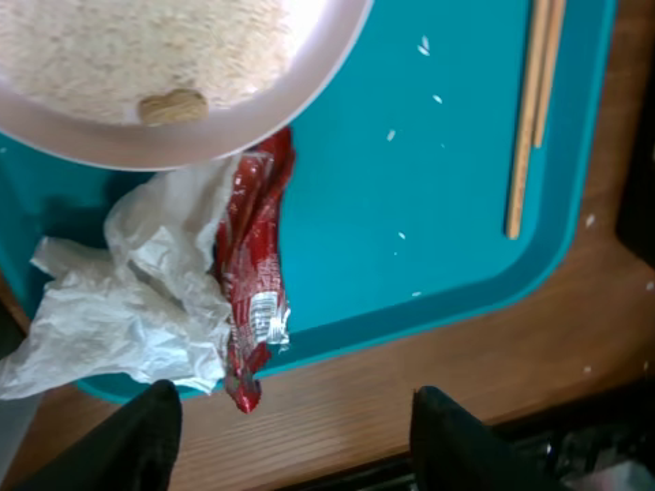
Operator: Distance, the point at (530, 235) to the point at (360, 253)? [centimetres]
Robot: 11.3 centimeters
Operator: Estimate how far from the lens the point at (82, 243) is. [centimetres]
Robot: 20.8 centimeters
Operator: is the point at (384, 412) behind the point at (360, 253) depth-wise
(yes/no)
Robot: yes
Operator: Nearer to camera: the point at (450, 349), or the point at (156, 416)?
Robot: the point at (156, 416)
